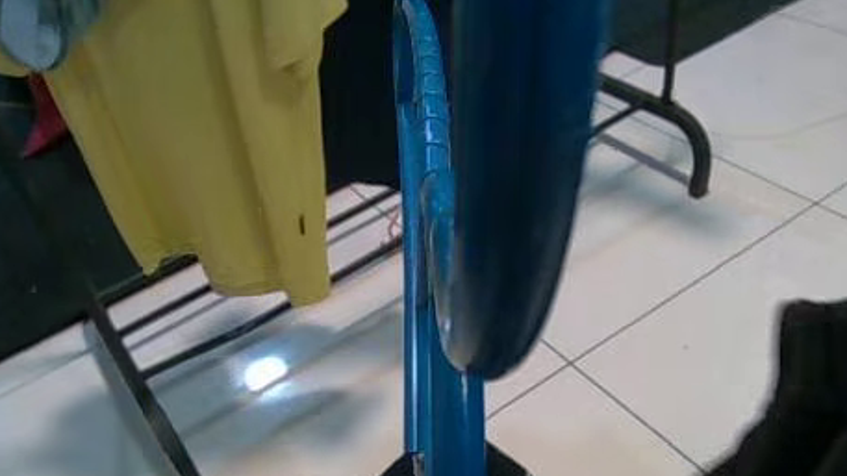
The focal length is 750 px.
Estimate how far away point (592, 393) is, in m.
0.96
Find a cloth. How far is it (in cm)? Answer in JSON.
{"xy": [188, 87], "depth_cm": 75.8}
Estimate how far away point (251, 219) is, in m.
0.88
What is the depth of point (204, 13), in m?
0.70
